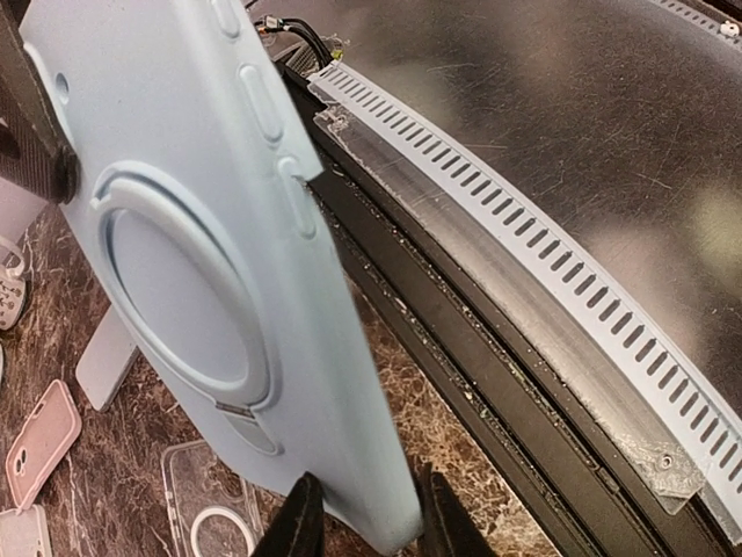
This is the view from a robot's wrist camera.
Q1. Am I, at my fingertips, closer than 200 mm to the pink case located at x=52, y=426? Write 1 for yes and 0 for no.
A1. 0

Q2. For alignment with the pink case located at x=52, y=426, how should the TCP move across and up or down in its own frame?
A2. left: 322 mm, down: 175 mm

